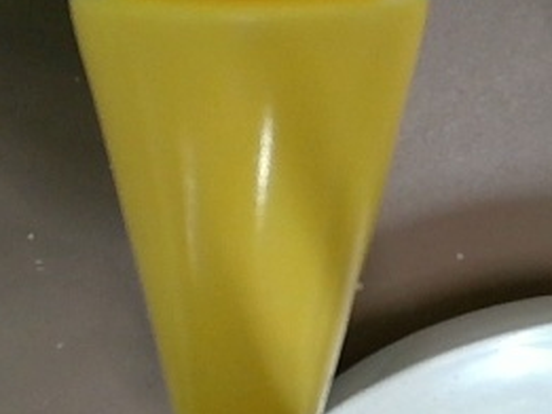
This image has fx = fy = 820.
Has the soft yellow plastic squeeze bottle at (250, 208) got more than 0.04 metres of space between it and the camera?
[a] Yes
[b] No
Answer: [a] Yes
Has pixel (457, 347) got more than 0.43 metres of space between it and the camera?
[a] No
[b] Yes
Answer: [a] No
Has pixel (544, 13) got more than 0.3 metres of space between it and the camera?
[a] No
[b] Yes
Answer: [a] No
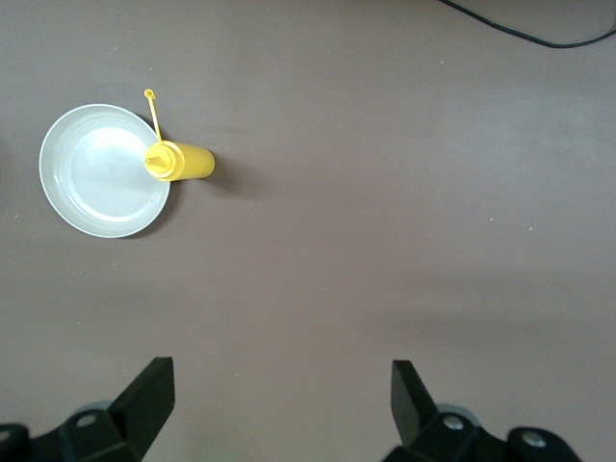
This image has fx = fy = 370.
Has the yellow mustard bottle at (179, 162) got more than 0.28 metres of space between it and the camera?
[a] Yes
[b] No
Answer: [a] Yes
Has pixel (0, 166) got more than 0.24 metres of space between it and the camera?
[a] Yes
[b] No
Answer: [a] Yes
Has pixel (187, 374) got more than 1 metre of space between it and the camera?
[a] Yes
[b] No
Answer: [b] No
